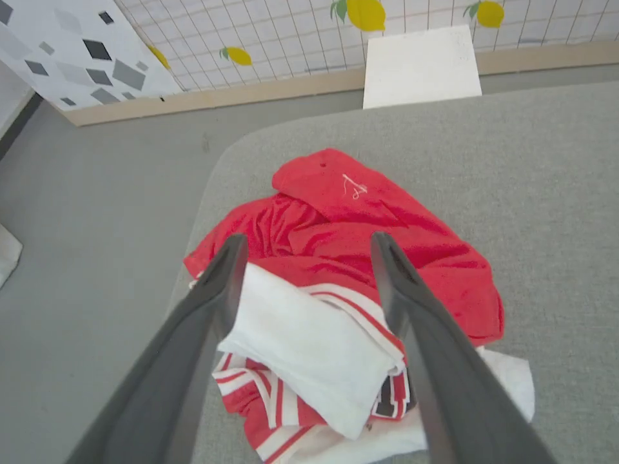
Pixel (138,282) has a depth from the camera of 77 centimeters.
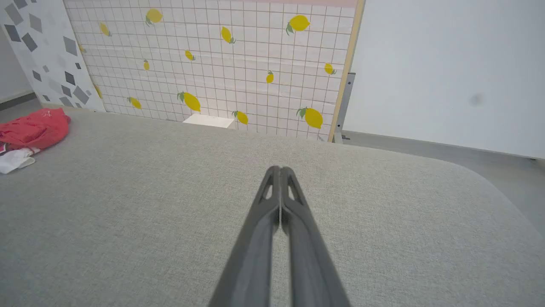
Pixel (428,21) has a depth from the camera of 79 centimeters.
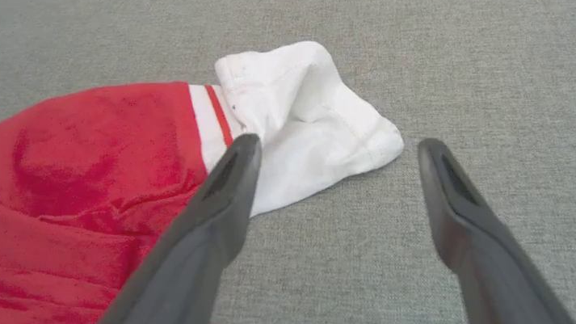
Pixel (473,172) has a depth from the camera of 17 centimeters.
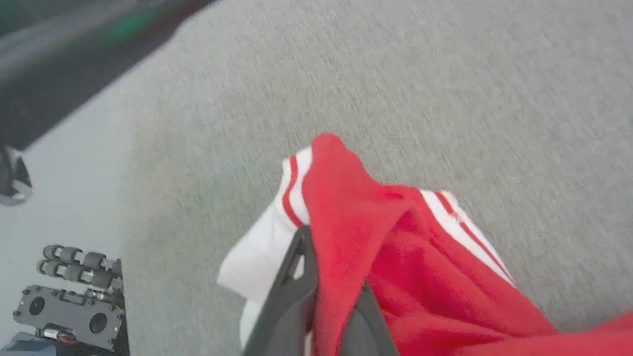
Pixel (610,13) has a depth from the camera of 18 centimeters.
